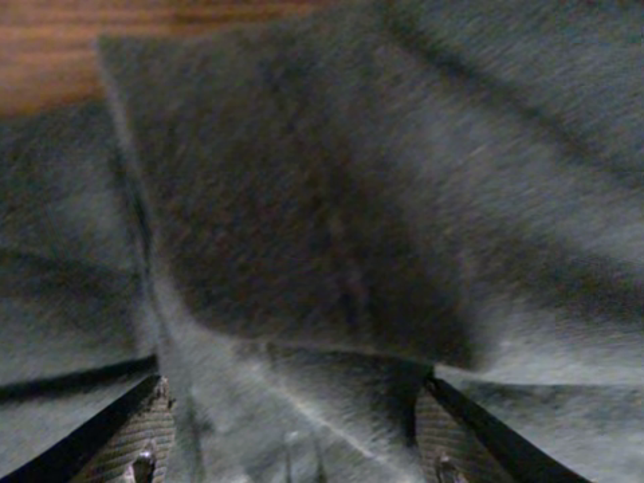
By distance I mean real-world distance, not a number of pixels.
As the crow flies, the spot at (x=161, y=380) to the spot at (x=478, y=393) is 7 centimetres.
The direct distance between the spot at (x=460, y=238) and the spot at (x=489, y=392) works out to 4 centimetres.
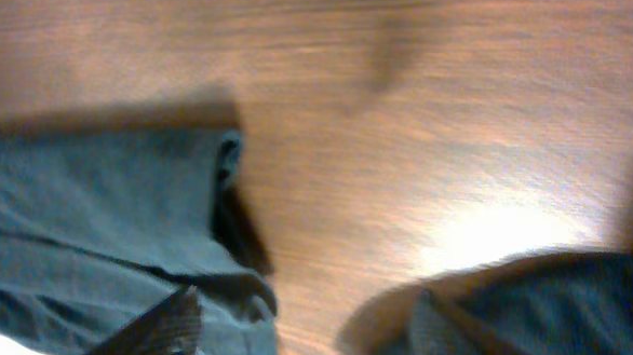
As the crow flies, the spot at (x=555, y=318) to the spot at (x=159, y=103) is 20 centimetres.
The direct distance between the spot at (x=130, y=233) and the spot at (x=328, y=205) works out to 10 centimetres.
